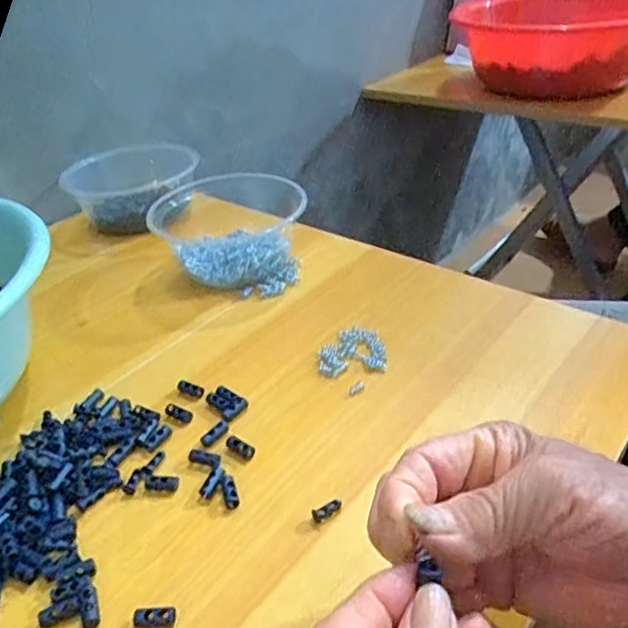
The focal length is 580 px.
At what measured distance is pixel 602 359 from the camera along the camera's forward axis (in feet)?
1.283

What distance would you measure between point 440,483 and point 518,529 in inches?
1.29

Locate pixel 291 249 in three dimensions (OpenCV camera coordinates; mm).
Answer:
(-21, -60, 534)

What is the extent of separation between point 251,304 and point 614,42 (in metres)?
0.644

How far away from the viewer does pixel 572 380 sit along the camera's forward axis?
38.0 centimetres

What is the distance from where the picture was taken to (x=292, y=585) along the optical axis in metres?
0.277

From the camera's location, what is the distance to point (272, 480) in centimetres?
32.9

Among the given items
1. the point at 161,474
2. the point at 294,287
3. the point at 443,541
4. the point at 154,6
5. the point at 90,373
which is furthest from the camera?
the point at 154,6

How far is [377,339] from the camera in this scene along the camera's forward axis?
1.378 ft

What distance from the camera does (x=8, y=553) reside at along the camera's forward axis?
0.295m

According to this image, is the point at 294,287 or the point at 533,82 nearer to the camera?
the point at 294,287

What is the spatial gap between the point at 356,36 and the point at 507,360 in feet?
2.888

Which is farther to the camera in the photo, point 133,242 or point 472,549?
point 133,242

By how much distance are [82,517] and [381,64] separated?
1.060m

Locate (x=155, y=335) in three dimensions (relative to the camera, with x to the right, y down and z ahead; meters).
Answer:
(-0.126, 0.017, 0.458)

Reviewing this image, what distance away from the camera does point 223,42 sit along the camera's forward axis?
773 mm

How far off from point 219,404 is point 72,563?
12.4 centimetres

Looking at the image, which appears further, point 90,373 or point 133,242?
point 133,242

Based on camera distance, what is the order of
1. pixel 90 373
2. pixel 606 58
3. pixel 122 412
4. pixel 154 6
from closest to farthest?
pixel 122 412 → pixel 90 373 → pixel 154 6 → pixel 606 58

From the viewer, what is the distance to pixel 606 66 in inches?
32.30

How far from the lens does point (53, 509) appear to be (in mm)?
317

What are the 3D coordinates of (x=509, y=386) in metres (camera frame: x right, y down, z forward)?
(0.130, 0.048, 0.384)

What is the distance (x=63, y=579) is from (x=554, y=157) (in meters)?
1.022
